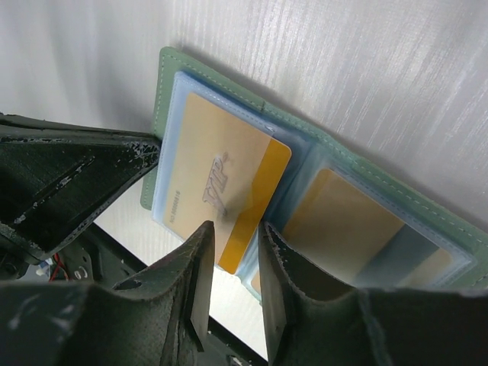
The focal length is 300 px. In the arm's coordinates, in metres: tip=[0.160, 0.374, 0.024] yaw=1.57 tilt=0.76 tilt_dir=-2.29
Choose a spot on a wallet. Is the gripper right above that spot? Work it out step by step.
Wallet: at (162, 84)
Spot straight below the gripper: (237, 225)
Error right in the image ≈ -0.050 m
Error up in the image ≈ 0.065 m
Image right, in the arm's axes = (cos(yaw), sin(yaw)) = (cos(1.57), sin(1.57)) = (0.001, 1.000)
Image up, in the arm's axes = (-sin(yaw), cos(yaw)) = (-1.000, 0.001)
Move = error right · image right + error up · image up = -0.050 · (0.001, 1.000) + 0.065 · (-1.000, 0.001) = (-0.065, -0.050) m
Target = tip + move = (0.160, 0.374) + (-0.065, -0.050) = (0.095, 0.324) m
Distance to move = √((-0.065)² + (-0.050)²) = 0.082 m
Lined up (within 0.02 m)? 0.082 ≥ 0.02, so no
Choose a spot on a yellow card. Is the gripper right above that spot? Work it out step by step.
Yellow card: at (221, 183)
Spot straight below the gripper: (237, 225)
Error right in the image ≈ -0.009 m
Error up in the image ≈ 0.021 m
Image right, in the arm's axes = (cos(yaw), sin(yaw)) = (cos(1.57), sin(1.57)) = (0.001, 1.000)
Image up, in the arm's axes = (-sin(yaw), cos(yaw)) = (-1.000, 0.001)
Move = error right · image right + error up · image up = -0.009 · (0.001, 1.000) + 0.021 · (-1.000, 0.001) = (-0.021, -0.009) m
Target = tip + move = (0.160, 0.374) + (-0.021, -0.009) = (0.139, 0.365) m
Distance to move = √((-0.021)² + (-0.009)²) = 0.023 m
Lined up (within 0.02 m)? 0.023 ≥ 0.02, so no
